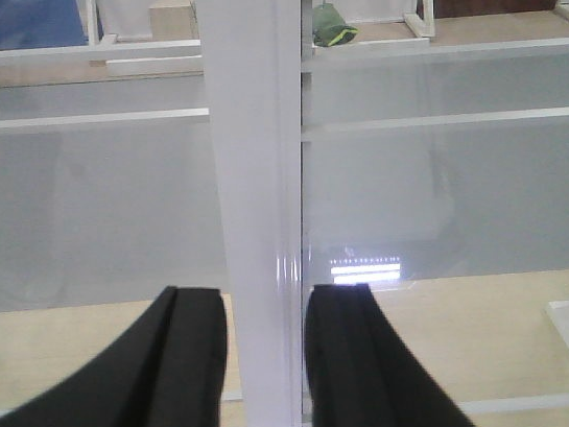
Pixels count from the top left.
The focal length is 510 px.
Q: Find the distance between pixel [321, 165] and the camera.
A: around 49.6 cm
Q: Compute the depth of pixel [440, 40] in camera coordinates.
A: around 41.7 cm
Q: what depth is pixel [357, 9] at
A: around 39.8 cm
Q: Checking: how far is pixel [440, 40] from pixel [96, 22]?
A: around 27.6 cm
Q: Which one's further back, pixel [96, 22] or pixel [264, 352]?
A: pixel [264, 352]
